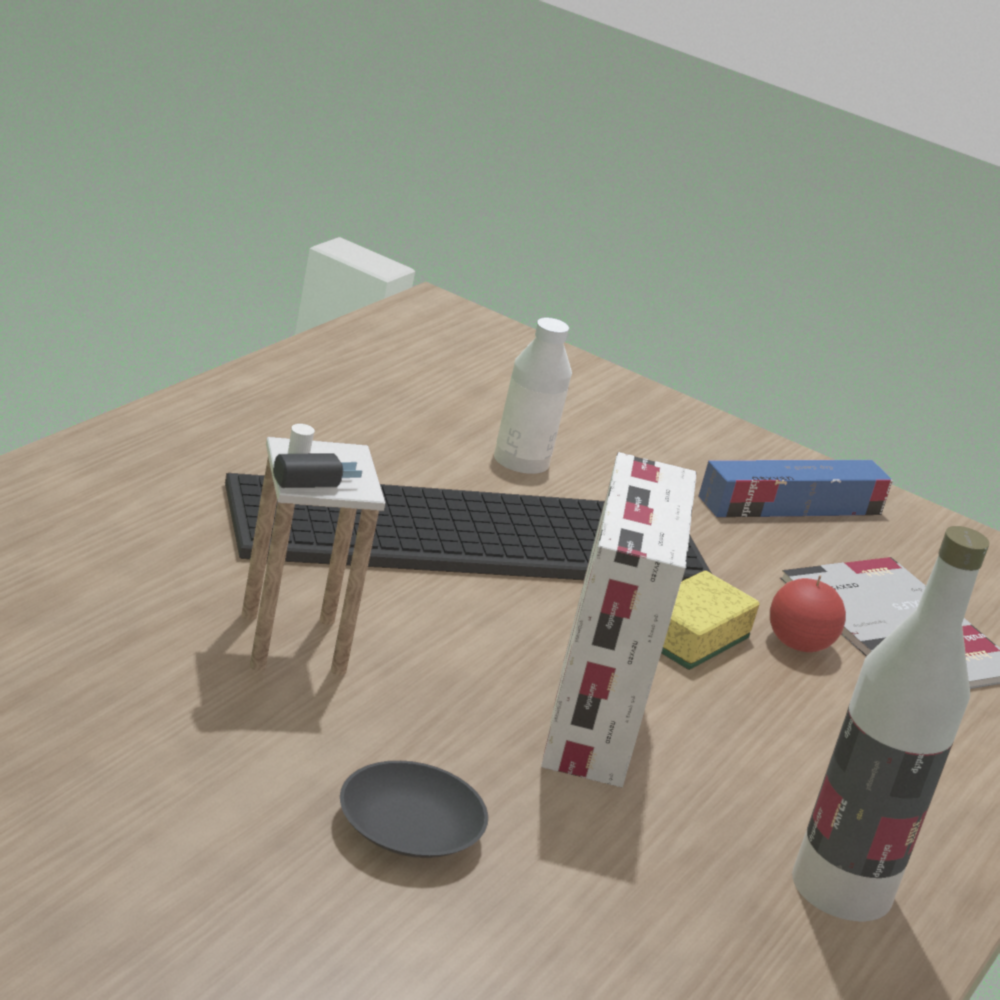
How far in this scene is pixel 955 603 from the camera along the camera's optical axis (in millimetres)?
1356

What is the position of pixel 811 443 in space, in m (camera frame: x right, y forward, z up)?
(0.623, 4.040, 0.113)

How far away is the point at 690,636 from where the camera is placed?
1700 millimetres

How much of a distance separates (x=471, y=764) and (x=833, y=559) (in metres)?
0.557

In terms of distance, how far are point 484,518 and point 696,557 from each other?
0.199 metres

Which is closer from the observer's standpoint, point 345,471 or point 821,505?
point 345,471

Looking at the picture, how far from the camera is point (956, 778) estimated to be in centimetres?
164.8

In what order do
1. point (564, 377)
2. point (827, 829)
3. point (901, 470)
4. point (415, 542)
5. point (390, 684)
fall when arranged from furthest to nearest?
1. point (901, 470)
2. point (564, 377)
3. point (415, 542)
4. point (390, 684)
5. point (827, 829)

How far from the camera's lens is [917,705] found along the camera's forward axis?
4.491ft

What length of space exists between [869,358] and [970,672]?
2789 mm

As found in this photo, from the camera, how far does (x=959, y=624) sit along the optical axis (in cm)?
136.8

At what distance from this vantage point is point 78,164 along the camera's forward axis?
14.969 feet

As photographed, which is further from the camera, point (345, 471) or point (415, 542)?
point (415, 542)

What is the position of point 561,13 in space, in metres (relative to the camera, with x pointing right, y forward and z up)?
(0.202, 6.626, 1.596)

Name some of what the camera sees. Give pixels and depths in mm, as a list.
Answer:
- plug (312, 470): 1506 mm
- bottle (535, 401): 1934 mm

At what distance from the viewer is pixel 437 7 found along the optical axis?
637.7 centimetres

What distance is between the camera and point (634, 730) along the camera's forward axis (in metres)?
1.517

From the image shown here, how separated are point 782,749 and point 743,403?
2.558 meters
